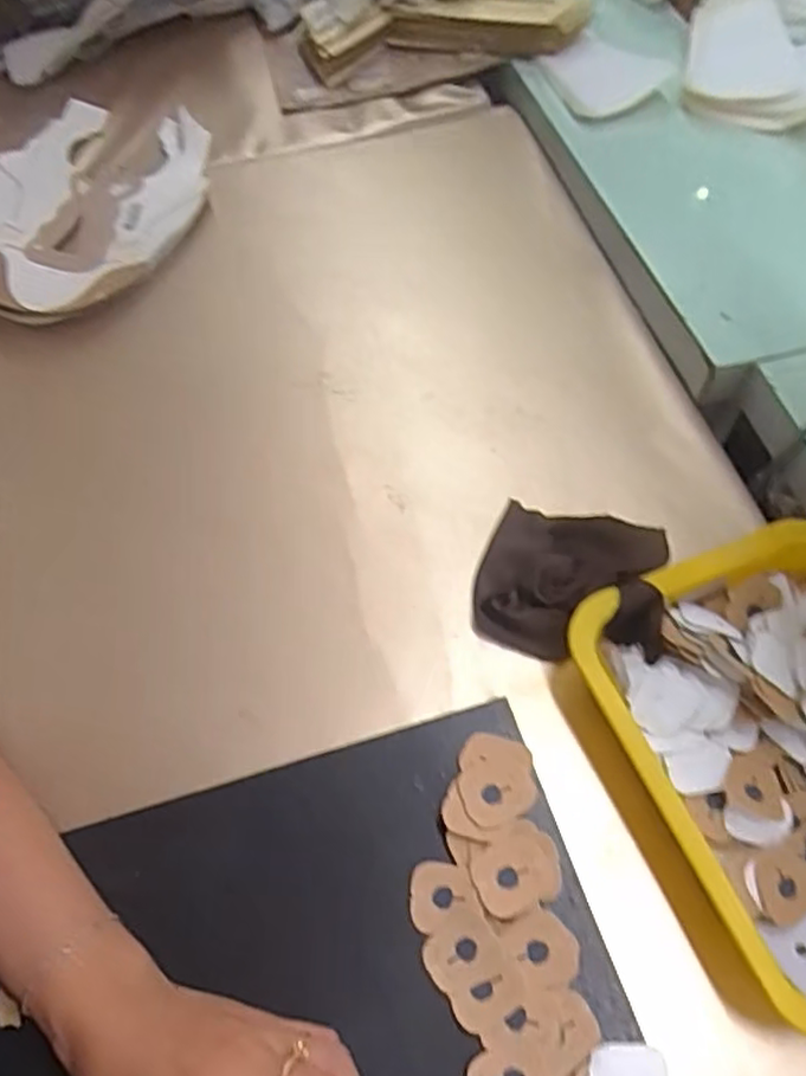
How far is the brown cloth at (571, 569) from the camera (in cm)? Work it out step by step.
Opposite edges: (471, 604), (663, 604)
True size: about 12.4 cm
Apparent size = 663 - 471 = 192 px
Focal length: about 760 px
Depth = focal length * true size / apparent size = 760 * 12.4 / 192 = 49.1 cm
